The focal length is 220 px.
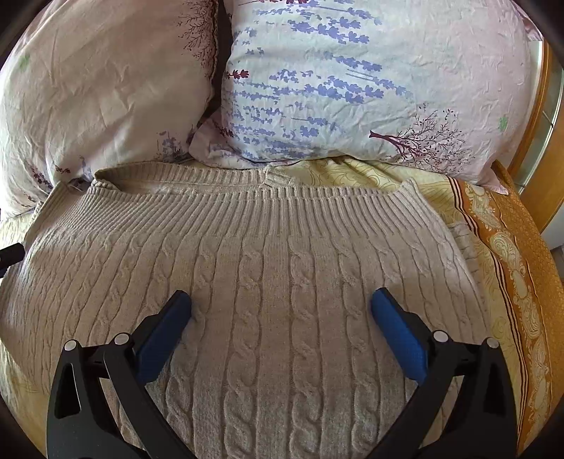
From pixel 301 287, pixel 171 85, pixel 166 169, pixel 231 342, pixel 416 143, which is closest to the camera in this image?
pixel 231 342

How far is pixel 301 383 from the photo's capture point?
79 millimetres

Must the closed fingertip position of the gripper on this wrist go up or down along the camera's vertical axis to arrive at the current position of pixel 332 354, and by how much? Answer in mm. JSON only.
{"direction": "down", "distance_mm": 23}

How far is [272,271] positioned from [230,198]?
8.4 centimetres

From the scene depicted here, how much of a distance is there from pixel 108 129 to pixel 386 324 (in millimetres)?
261

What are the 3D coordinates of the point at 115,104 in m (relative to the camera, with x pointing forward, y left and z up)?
(0.129, 0.151, 0.113)

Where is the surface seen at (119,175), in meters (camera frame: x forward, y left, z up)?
(0.177, 0.170, 0.056)

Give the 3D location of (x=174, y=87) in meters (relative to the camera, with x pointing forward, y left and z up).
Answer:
(0.149, 0.097, 0.129)

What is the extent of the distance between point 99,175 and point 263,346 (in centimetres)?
22.7

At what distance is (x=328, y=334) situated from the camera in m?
0.096

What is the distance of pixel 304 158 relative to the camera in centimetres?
21.7

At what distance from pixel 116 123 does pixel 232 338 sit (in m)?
0.204

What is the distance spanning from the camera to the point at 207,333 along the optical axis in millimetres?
96

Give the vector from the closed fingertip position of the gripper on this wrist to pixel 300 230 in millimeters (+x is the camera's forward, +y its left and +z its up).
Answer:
(20, -12, 36)

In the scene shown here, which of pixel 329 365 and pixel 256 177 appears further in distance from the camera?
pixel 256 177

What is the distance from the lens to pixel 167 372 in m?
0.077

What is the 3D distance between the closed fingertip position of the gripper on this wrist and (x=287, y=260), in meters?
0.018

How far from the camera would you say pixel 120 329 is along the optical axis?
0.088 m

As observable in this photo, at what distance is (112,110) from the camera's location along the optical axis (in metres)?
0.131

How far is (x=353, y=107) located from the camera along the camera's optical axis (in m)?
0.161

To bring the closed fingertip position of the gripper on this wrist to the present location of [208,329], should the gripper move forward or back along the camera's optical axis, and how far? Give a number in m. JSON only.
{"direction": "back", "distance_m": 0.031}

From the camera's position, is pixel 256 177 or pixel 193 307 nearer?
pixel 193 307

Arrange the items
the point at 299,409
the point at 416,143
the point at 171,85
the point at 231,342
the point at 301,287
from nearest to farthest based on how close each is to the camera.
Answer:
1. the point at 299,409
2. the point at 231,342
3. the point at 301,287
4. the point at 171,85
5. the point at 416,143

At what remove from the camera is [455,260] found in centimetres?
11.9

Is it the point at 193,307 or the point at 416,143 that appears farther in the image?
the point at 416,143

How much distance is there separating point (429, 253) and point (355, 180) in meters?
0.103

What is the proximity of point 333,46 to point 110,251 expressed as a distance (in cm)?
23.3
